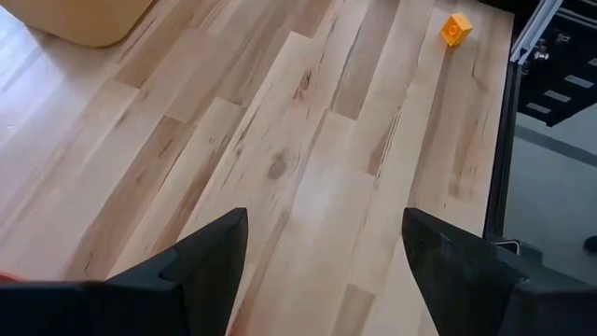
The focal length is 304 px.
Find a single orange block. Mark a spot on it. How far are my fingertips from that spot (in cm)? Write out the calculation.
Where the fingertips would meet: at (328, 223), depth ≈ 11.0 cm
Single orange block: at (456, 29), depth ≈ 43.5 cm
Ahead = object depth - fingertip depth = 43.5 - 11.0 = 32.5 cm
Right of the fingertips ≈ 21.6 cm
Down from the fingertips ≈ -22.4 cm
Straight-line distance = sqrt(ahead^2 + right^2 + down^2) = sqrt(32.5^2 + 21.6^2 + (-22.4)^2) = 45.0 cm
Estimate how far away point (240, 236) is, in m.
0.09
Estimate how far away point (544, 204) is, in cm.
130.6
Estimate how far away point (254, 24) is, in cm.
42.9
